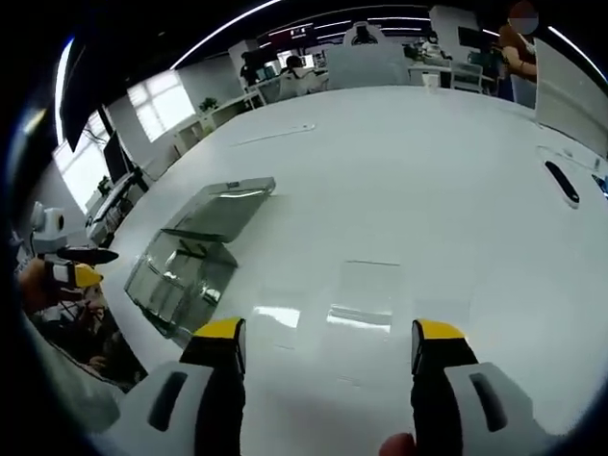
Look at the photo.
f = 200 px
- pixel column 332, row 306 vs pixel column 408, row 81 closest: pixel column 332, row 306
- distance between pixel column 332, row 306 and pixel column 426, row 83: 0.89 m
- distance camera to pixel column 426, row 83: 0.55 m
